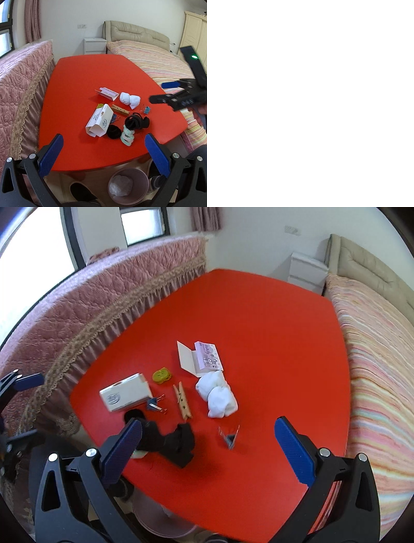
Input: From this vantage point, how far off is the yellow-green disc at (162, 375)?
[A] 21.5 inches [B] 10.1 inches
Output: [B]
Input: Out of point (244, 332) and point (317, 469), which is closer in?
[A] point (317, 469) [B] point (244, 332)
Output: [A]
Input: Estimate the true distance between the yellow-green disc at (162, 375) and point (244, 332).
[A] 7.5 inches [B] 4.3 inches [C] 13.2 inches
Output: [A]
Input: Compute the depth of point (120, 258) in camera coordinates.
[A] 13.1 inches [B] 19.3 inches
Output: [A]
